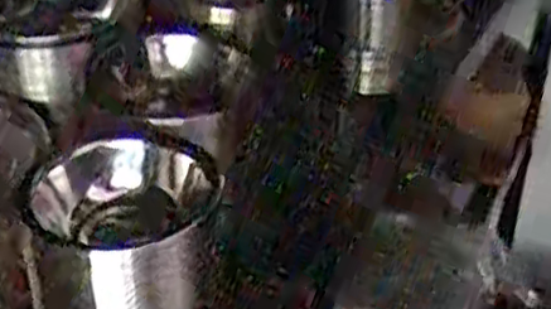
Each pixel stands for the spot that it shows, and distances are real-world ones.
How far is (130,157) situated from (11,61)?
175 millimetres

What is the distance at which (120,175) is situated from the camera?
54.8 centimetres

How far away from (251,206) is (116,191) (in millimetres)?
89

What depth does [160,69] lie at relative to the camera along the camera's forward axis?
652 millimetres

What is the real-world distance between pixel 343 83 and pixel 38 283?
0.706 ft

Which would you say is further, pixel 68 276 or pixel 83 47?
pixel 83 47

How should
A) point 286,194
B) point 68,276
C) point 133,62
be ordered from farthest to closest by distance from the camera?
1. point 133,62
2. point 286,194
3. point 68,276

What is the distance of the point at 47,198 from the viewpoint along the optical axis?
0.517 m

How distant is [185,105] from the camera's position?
25.41 inches

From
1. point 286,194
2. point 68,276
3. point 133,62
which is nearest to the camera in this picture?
point 68,276

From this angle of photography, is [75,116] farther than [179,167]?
Yes

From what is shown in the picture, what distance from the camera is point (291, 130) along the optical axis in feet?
1.861

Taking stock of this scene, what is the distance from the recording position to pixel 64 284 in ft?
1.693

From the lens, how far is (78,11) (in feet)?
2.243

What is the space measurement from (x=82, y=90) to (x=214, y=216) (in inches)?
7.58

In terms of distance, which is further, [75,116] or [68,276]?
[75,116]

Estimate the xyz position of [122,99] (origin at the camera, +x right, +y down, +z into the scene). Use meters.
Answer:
(-0.116, -0.042, 0.674)

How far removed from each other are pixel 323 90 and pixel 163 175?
0.377 ft

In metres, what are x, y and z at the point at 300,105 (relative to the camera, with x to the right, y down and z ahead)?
(0.015, -0.030, 0.537)

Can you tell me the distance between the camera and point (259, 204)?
1.947 ft

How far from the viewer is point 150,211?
1.806ft

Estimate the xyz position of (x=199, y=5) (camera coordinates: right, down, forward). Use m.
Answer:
(-0.062, -0.122, 0.734)

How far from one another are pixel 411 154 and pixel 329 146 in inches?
4.37
